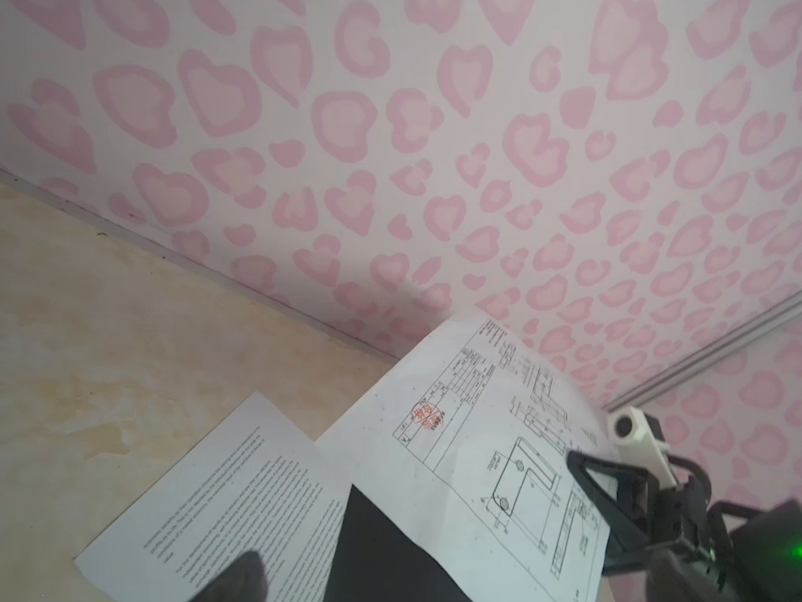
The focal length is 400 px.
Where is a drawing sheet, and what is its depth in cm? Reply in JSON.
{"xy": [452, 442], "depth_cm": 28.5}
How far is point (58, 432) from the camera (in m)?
0.32
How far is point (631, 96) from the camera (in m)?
0.47
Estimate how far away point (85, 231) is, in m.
0.42
